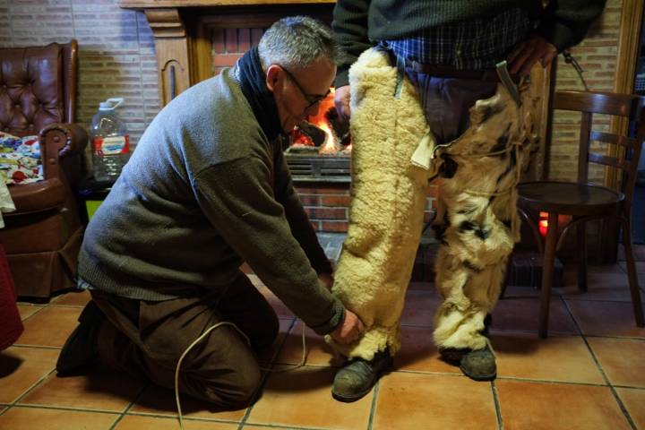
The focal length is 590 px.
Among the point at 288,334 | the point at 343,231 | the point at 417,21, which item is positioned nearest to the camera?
the point at 417,21

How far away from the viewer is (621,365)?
1.69 metres

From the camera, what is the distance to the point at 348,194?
2.64 meters

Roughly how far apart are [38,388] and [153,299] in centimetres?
47

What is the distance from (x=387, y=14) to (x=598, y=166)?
1.50 meters

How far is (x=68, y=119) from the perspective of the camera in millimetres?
2768

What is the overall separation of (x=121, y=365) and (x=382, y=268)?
762 mm

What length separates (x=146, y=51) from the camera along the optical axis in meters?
2.79

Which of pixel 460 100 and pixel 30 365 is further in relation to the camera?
pixel 30 365

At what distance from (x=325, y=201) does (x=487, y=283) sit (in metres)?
1.20

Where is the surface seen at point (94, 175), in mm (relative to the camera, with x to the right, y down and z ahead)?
(-1094, -191, 2818)

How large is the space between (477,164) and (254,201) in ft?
1.85

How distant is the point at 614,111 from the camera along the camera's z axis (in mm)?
1905

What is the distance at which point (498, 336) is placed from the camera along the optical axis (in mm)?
1883

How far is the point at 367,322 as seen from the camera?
1.58 meters

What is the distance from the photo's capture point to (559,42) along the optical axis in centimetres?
138

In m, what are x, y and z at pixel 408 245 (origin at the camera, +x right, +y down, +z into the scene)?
(0.22, 0.08, 1.52)

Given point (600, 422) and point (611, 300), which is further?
point (611, 300)

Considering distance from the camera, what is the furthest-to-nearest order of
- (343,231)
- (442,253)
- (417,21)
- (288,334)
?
(343,231), (288,334), (442,253), (417,21)

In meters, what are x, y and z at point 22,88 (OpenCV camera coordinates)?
(-1.43, -0.60, 2.79)

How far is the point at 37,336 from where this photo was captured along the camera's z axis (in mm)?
1933

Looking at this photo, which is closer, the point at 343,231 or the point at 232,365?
the point at 232,365

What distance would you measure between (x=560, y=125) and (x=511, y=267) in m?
0.64
